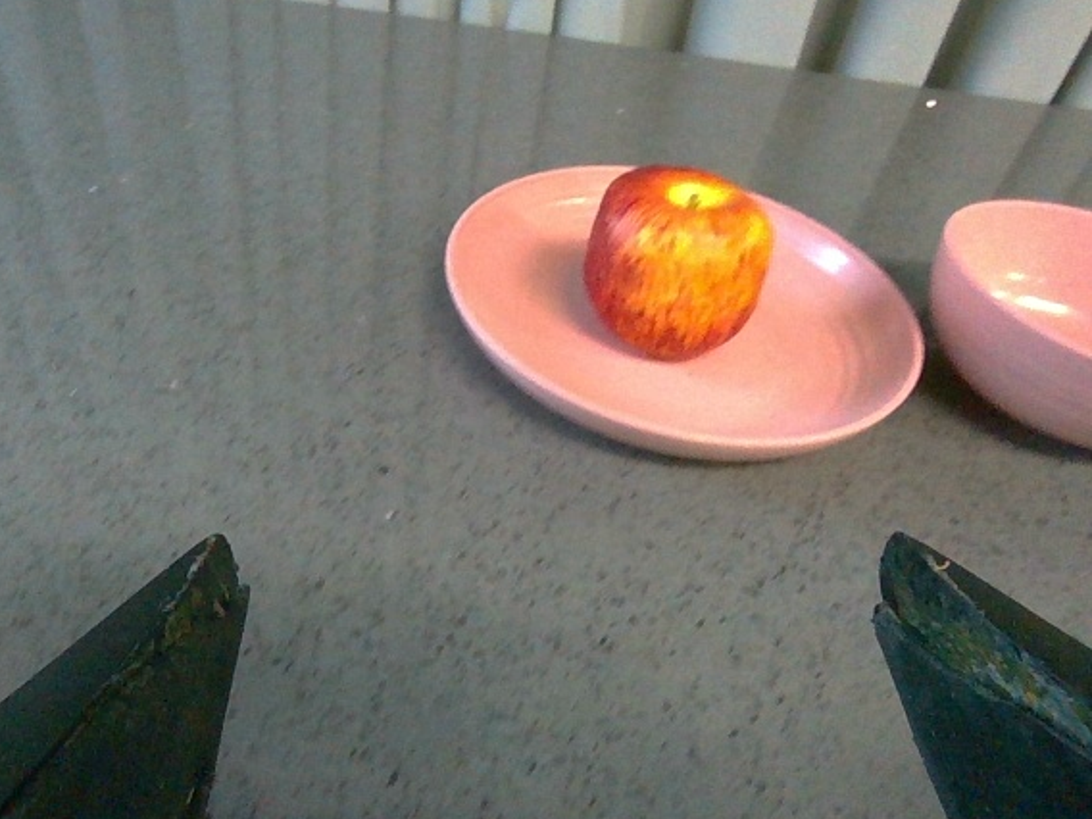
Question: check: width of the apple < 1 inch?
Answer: No

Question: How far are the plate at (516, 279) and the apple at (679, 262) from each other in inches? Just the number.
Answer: 3.5

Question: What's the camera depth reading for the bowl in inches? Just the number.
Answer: 10.4

